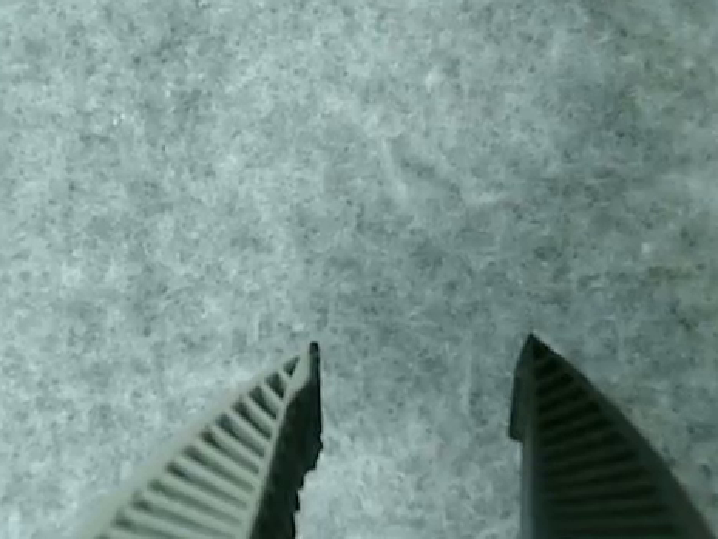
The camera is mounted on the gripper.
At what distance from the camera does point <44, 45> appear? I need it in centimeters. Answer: About 13.3 centimeters
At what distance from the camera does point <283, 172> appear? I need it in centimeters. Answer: About 12.8 centimeters
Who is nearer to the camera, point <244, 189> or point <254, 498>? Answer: Point <254, 498>
